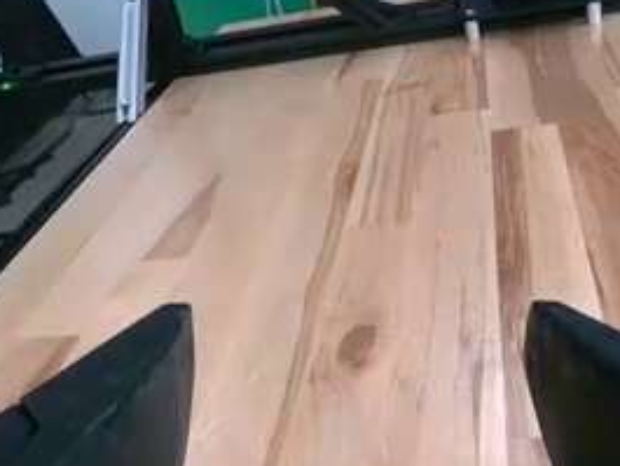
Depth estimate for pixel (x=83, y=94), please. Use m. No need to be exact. 0.81 meters
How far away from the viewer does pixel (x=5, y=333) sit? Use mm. 434 millimeters
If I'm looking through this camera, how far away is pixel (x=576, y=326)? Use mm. 97 millimeters
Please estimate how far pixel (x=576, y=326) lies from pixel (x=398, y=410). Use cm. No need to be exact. 23 centimeters
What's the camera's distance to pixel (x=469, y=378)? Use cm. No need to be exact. 33 centimeters
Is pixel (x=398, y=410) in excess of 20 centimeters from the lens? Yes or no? yes
